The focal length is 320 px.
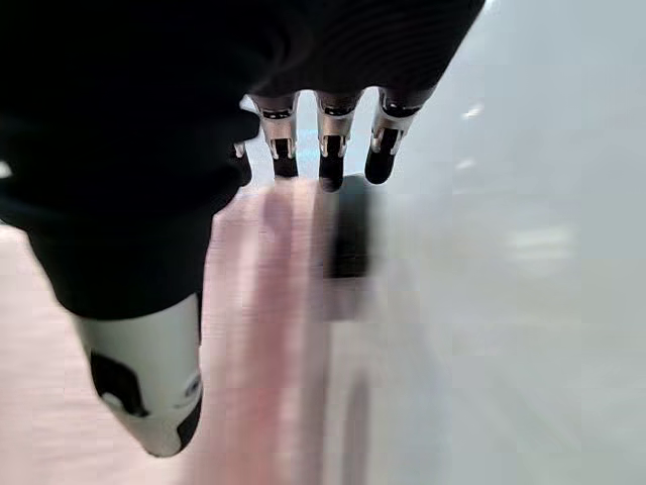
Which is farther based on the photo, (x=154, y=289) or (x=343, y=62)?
(x=343, y=62)

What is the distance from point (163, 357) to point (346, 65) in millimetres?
90

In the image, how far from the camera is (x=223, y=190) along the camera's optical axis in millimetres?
64

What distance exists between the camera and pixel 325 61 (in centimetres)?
8.6

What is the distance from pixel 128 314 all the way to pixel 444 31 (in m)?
0.11

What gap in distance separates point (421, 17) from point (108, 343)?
0.10 m

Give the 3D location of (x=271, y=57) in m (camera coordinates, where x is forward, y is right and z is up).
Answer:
(0.064, -0.007, 0.040)

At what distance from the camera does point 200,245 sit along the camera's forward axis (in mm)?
65

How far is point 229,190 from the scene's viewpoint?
0.217 ft

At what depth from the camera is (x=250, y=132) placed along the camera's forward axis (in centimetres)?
7.4

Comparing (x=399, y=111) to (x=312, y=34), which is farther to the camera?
(x=399, y=111)

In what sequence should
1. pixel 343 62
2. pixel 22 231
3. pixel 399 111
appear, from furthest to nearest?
pixel 399 111 > pixel 343 62 > pixel 22 231

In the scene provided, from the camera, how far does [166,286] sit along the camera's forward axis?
0.202 feet

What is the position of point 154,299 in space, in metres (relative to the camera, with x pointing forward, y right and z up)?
(0.061, -0.029, -0.008)

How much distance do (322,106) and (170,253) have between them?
0.454 feet

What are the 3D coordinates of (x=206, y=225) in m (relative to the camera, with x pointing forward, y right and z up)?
(0.065, -0.021, 0.006)

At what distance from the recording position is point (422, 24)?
0.271 ft

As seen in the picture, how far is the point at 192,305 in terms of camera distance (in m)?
0.07

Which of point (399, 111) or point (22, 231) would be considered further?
point (399, 111)

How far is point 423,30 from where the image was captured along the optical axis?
0.278ft

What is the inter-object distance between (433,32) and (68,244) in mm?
100

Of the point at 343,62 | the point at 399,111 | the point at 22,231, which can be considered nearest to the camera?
the point at 22,231
